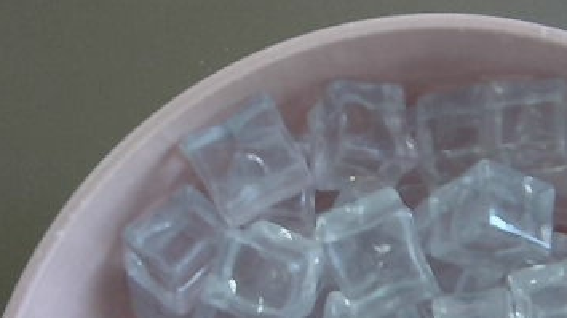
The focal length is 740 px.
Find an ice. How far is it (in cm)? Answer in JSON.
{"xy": [249, 162], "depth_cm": 18.5}
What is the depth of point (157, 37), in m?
0.26
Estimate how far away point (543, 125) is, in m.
0.18
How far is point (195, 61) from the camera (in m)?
0.26
